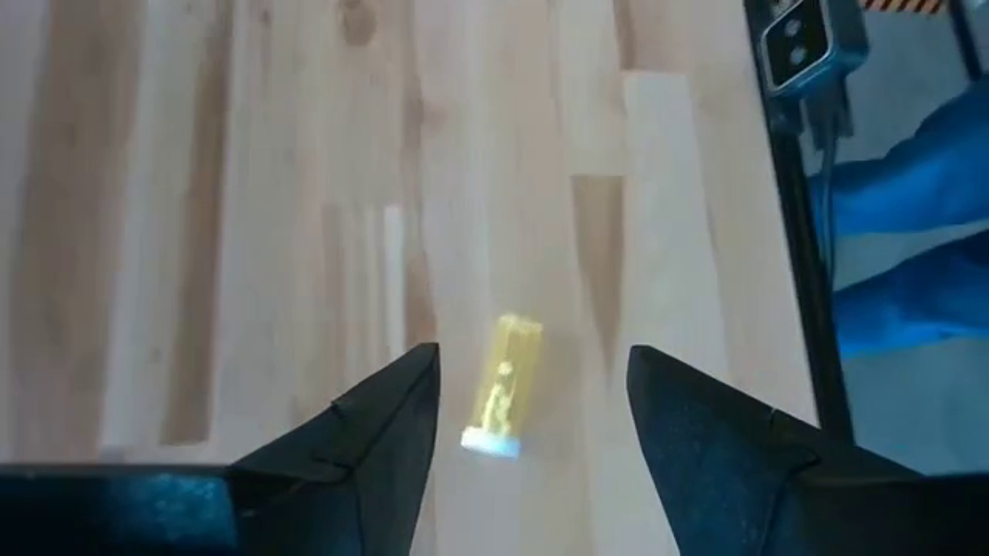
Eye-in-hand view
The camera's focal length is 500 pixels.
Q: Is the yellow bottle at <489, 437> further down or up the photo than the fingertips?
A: down
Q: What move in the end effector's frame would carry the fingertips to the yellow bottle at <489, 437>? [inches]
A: left 0.6 in, then down 3.9 in, then forward 4.2 in
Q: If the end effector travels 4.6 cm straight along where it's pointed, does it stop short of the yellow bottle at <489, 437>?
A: yes
